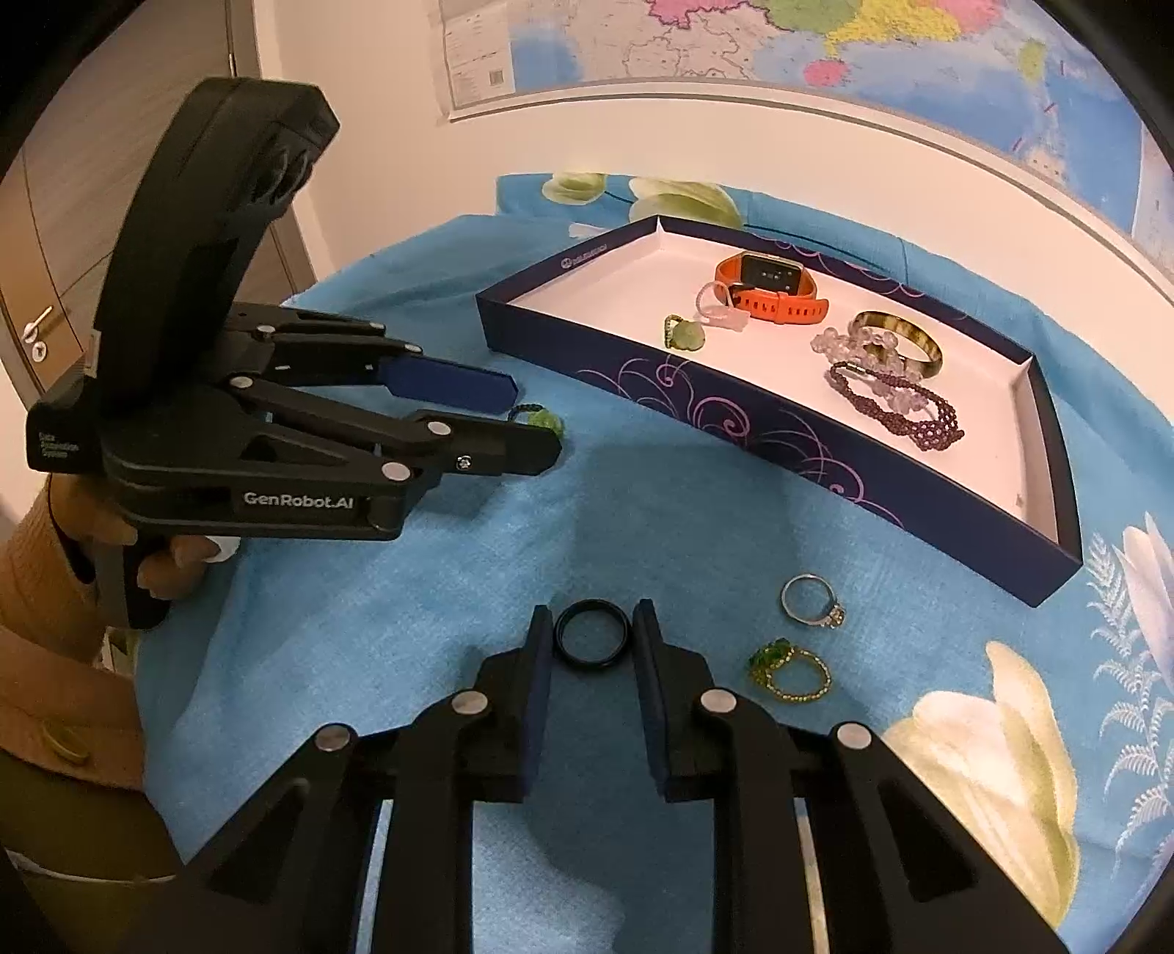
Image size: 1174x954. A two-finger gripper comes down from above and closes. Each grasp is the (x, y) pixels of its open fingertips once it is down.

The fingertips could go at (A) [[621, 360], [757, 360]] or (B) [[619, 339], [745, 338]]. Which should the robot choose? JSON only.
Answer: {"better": "B", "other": "misses"}

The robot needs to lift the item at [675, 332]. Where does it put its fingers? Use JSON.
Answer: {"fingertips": [[644, 344], [719, 333]]}

